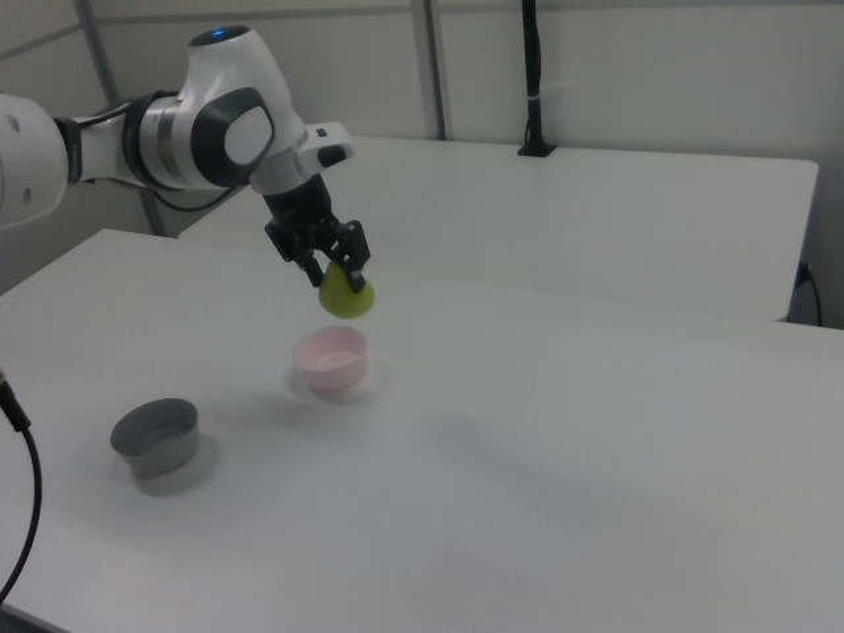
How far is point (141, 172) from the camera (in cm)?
84.5
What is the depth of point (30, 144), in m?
0.622
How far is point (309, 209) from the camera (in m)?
0.953
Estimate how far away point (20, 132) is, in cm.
61.6
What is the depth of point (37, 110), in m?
0.646
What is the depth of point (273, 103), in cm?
86.8
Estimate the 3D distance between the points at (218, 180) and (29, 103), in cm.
20.6
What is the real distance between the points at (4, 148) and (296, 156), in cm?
35.5
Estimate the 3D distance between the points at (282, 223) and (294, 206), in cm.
3.3
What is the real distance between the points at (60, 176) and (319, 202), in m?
0.355
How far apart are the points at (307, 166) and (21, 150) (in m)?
0.355
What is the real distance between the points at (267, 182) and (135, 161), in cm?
14.6
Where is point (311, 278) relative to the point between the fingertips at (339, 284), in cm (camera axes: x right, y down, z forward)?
-3.7, -0.7, 0.2
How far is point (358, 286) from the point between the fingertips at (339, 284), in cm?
4.0
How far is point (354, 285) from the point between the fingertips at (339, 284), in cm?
4.1
